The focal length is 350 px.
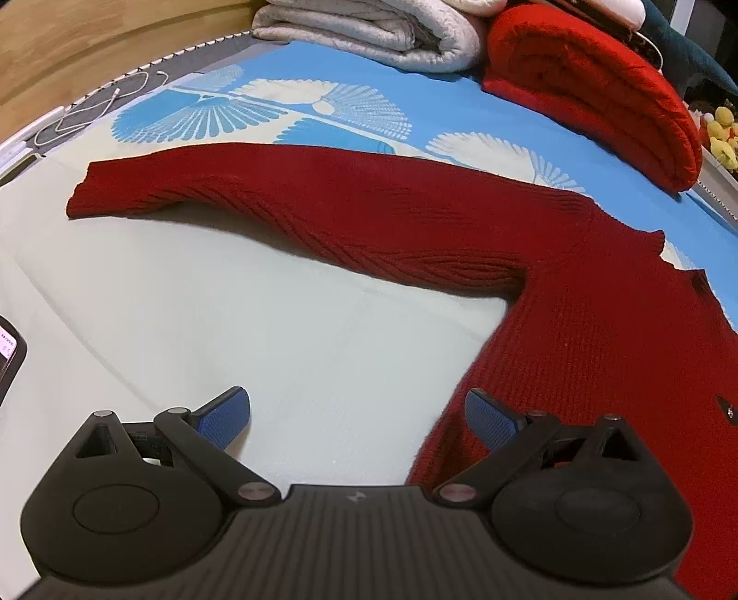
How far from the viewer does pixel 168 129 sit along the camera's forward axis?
1.087 ft

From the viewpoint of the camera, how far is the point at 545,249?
0.817ft

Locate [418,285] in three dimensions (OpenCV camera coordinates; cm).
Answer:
(3.9, -1.6, 23.5)

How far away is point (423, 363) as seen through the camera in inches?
7.90

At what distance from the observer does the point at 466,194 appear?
11.18 inches

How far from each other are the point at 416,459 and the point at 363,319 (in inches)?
3.59

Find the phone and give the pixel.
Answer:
[8,357]

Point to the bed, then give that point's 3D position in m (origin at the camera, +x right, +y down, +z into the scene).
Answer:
(276, 323), at (-0.052, 0.009, 0.203)

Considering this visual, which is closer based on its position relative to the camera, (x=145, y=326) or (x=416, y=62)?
(x=145, y=326)

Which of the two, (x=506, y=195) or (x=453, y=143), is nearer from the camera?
(x=506, y=195)

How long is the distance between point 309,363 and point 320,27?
30.99 inches

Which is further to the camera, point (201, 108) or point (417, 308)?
point (201, 108)

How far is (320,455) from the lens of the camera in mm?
161

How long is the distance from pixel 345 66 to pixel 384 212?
481 mm

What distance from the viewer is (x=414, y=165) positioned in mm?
306

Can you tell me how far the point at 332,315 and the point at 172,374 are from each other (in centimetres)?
10.4

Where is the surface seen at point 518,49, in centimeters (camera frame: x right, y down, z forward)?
(31.0, -51.1, 47.6)

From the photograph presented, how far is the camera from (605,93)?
17.66 inches

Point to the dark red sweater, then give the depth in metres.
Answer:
(461, 240), 0.240 metres

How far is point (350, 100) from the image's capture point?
0.42m
